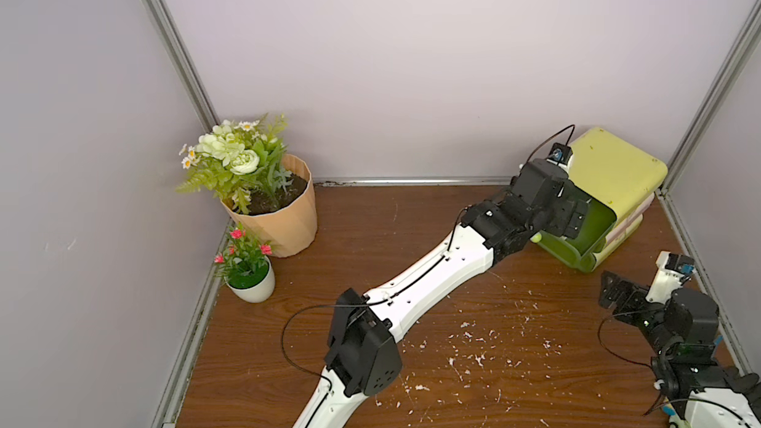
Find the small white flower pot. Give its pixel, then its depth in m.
(260, 291), 0.949 m
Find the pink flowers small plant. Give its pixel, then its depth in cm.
(244, 263), 95.4 cm
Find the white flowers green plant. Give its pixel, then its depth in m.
(244, 162), 0.844 m
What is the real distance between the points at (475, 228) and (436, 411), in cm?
42.3
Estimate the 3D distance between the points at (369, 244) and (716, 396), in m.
0.764
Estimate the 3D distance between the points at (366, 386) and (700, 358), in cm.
47.2
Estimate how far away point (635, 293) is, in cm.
73.7
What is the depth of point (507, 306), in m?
0.996
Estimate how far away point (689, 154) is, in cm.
114.7
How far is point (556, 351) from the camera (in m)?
0.922
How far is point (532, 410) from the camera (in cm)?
85.4
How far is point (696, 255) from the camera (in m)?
1.133
